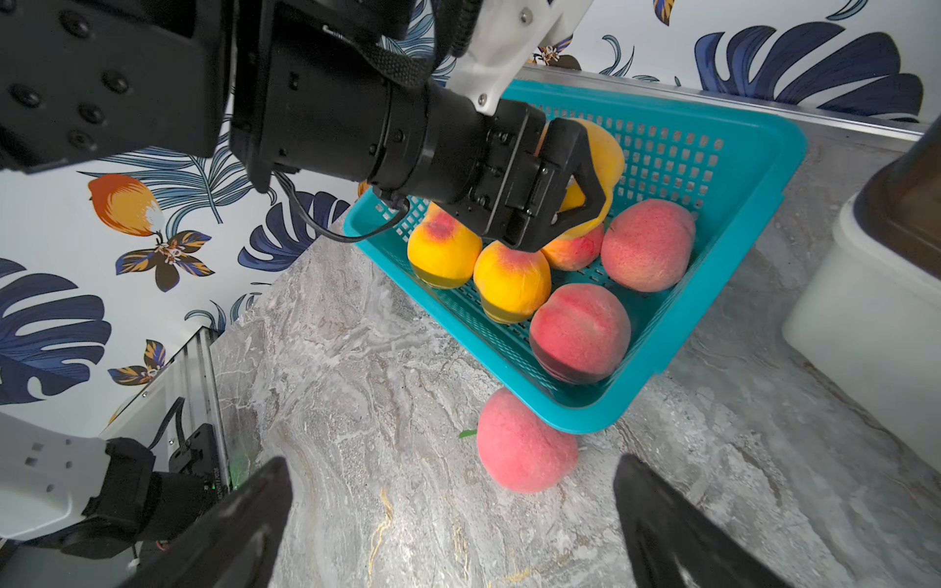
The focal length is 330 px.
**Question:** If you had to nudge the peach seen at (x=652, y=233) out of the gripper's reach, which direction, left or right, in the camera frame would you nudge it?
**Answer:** right

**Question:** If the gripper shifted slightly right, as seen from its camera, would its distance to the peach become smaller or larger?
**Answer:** smaller

